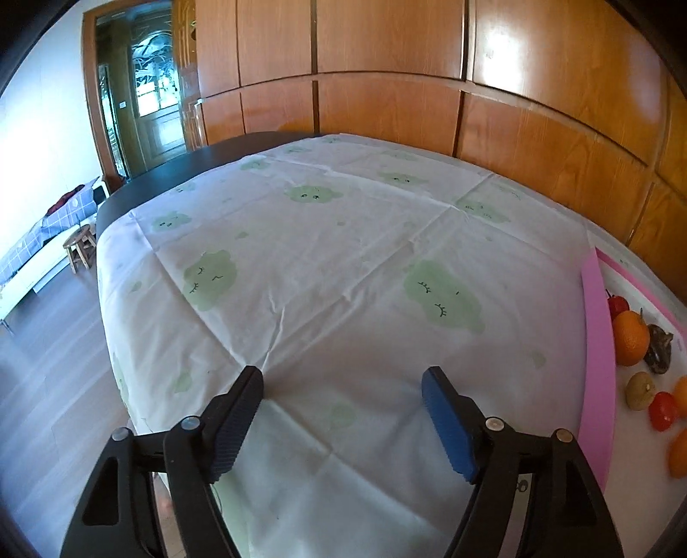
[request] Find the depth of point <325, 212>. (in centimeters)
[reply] About 23.9 centimeters.
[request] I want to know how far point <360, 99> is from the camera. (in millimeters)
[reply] About 469 millimeters.
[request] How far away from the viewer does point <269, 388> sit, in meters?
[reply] About 0.116 meters.
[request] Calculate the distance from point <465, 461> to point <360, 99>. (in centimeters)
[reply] About 64.5 centimeters.
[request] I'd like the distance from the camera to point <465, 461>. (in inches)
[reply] About 2.5 inches.
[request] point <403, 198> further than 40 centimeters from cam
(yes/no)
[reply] No.
